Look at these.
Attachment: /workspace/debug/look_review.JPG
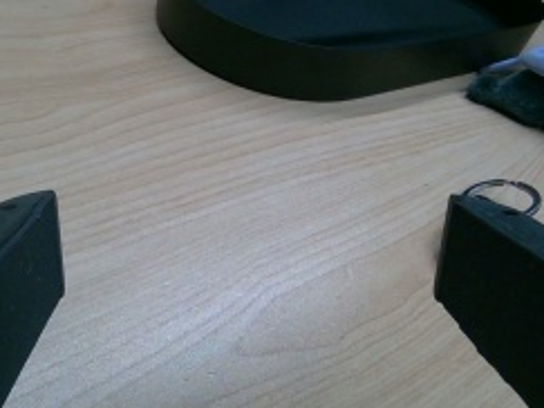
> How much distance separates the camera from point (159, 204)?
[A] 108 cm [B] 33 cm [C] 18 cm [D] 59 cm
C
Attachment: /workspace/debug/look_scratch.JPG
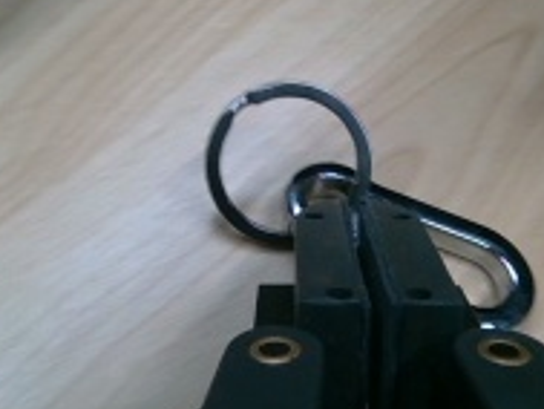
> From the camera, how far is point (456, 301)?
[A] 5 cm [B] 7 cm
B
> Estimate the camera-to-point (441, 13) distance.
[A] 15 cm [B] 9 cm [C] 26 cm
A
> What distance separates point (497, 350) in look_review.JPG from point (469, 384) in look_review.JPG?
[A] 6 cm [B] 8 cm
B
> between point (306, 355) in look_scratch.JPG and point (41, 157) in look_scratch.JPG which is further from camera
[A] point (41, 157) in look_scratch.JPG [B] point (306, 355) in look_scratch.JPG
A
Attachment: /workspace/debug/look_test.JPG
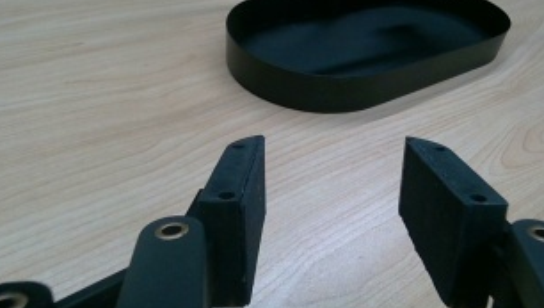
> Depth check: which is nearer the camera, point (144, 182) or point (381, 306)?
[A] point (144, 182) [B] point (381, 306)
B
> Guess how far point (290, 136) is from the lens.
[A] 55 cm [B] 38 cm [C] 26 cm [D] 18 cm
C
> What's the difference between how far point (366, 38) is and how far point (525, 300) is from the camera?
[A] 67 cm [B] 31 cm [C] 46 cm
B
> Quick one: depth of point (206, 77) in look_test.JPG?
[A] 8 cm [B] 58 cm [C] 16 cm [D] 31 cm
D
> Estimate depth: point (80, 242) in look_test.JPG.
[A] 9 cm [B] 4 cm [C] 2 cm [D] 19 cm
D
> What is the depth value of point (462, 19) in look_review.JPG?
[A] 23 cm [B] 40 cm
B
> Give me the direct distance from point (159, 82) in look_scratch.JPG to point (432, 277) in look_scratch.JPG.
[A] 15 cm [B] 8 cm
B
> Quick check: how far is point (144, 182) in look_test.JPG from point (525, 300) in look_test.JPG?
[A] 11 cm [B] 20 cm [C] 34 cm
B
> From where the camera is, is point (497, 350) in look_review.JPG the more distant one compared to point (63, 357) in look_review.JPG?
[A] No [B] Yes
A
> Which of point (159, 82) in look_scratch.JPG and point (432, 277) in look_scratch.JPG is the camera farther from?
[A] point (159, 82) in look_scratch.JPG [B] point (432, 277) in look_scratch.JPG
A
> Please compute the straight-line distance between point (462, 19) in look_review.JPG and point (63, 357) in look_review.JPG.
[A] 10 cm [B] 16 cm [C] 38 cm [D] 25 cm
C
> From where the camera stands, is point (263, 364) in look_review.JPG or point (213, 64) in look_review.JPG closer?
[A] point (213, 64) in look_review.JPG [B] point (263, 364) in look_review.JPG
B
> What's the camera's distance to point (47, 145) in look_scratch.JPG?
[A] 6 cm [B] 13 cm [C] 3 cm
B
